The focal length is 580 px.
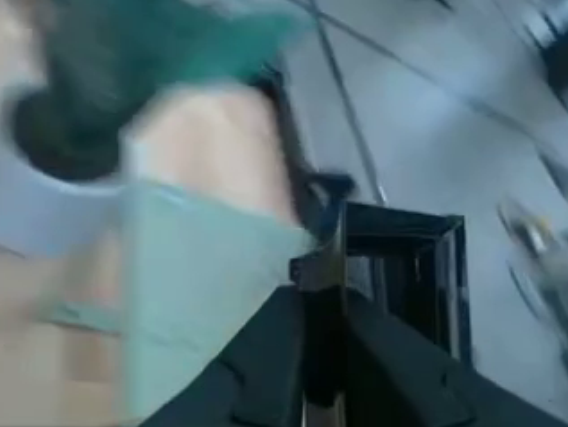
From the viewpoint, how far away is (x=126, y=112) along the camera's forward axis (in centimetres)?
29.7

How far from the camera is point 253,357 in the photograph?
2.96 inches

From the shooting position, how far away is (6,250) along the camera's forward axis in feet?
1.201

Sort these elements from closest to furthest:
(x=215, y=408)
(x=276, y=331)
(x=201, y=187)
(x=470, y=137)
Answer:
(x=215, y=408) < (x=276, y=331) < (x=201, y=187) < (x=470, y=137)

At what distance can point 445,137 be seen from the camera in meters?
3.166

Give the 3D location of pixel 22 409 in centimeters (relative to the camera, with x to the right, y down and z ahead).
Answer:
(-14.6, 10.9, 31.7)

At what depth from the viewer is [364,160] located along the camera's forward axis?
249.7 centimetres

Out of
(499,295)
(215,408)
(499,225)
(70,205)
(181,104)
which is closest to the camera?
(215,408)

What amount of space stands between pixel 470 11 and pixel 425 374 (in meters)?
5.054

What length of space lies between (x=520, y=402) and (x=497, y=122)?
13.291ft

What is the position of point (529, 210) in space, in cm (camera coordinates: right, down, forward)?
(135.2, -1.4, 325.7)

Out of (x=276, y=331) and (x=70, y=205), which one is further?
(x=70, y=205)

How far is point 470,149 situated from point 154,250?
3238 mm

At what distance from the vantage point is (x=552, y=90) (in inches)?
184.12

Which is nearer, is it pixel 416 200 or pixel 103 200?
pixel 103 200

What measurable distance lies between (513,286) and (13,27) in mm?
2531

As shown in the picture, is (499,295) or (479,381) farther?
(499,295)

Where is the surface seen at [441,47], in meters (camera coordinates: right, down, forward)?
(1.096, -1.156, 4.099)

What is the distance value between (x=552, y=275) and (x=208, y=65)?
9.818 ft

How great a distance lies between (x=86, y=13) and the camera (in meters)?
0.253

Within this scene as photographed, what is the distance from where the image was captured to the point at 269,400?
0.064 m

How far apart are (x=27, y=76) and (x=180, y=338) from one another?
1.053ft

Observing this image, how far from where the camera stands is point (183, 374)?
0.234m
